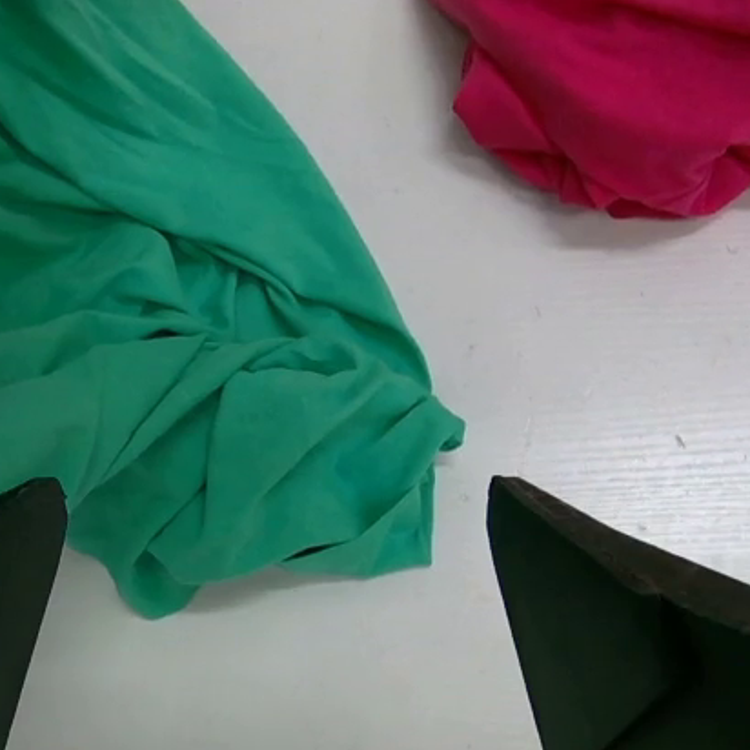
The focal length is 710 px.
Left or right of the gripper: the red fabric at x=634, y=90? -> Right
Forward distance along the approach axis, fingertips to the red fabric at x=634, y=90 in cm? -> 20 centimetres
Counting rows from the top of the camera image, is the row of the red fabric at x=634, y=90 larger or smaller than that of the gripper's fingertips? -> Smaller
